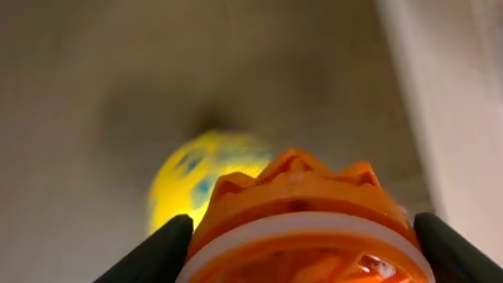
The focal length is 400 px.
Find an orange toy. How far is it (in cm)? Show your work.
Location: (304, 247)
Edge pixels: (195, 232), (414, 232)
Size in pixels = 414 - 195 = 219 px
Physical size: about 4.3 cm
Depth = focal length * physical size / size in pixels = 400 * 4.3 / 219 = 7.9 cm
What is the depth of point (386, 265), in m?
0.076
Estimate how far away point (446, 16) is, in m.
0.180
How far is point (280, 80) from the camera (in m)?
0.225
